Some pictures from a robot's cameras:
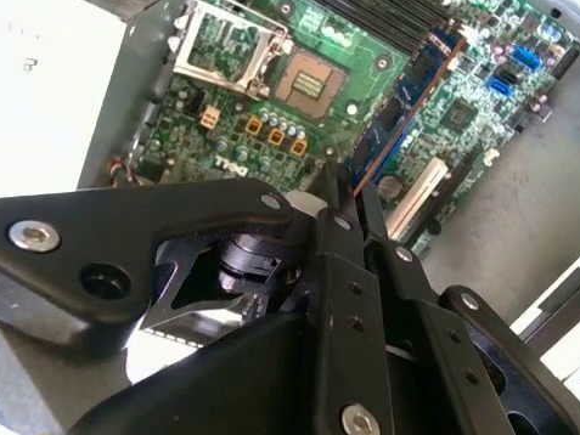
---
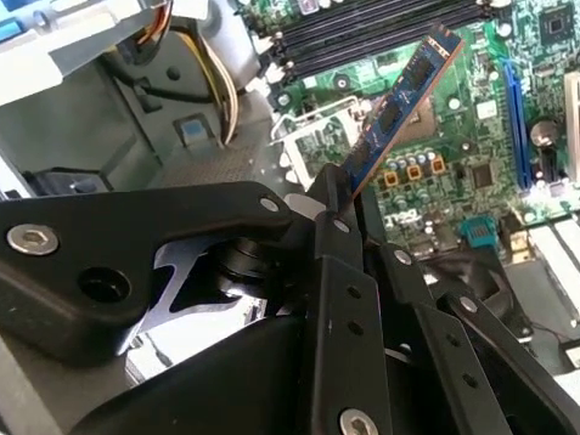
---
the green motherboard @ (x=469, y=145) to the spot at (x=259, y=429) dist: 13.1 inches
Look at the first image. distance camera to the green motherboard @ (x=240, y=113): 13.7 inches
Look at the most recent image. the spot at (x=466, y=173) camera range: 14.2 inches
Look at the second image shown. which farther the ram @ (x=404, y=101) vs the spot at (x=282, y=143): The spot at (x=282, y=143)
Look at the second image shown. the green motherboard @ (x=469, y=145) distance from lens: 13.9 inches
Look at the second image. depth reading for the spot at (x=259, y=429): 2.5 inches
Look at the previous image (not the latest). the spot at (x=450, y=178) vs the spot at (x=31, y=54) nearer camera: The spot at (x=31, y=54)
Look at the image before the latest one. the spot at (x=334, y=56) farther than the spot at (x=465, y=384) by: 9.8 inches
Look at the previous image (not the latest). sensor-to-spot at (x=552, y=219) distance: 11.5 inches
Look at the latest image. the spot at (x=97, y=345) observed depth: 2.7 inches
